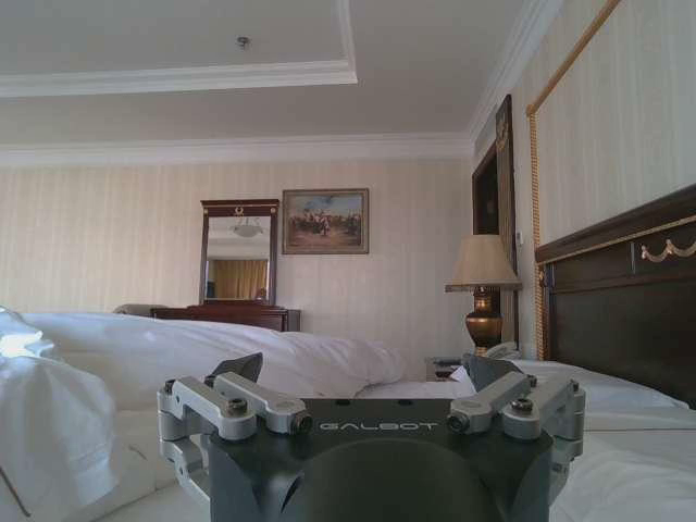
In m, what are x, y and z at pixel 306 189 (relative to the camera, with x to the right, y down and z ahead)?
(-0.339, -0.682, 3.911)

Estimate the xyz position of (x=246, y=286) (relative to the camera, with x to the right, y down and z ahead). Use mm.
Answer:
(-871, 202, 3843)

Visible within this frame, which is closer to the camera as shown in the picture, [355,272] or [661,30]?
[661,30]

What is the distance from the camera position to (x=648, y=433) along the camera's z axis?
2.370 feet

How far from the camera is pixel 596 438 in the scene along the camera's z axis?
68.7 cm

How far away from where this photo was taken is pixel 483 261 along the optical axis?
2379 mm

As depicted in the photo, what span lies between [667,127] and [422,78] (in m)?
2.013

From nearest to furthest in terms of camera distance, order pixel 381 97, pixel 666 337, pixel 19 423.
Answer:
1. pixel 19 423
2. pixel 666 337
3. pixel 381 97

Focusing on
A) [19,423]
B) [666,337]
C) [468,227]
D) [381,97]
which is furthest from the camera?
[468,227]

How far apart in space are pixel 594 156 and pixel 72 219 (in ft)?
14.302

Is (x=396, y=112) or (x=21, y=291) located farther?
(x=21, y=291)

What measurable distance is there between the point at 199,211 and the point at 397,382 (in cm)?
292.8

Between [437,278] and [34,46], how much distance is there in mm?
3377

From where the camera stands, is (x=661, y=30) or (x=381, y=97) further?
(x=381, y=97)

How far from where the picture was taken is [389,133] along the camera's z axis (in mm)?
3839

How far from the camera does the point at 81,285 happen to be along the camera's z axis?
13.179 ft

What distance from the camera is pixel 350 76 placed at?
9.712ft

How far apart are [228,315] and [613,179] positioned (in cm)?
276.9

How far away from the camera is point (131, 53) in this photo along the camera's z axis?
112.32 inches

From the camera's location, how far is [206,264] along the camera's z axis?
388.6cm

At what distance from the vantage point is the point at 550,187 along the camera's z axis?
2006 mm

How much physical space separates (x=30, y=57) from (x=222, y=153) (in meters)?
1.552

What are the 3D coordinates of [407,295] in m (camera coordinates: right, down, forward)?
(0.559, 0.272, 3.726)
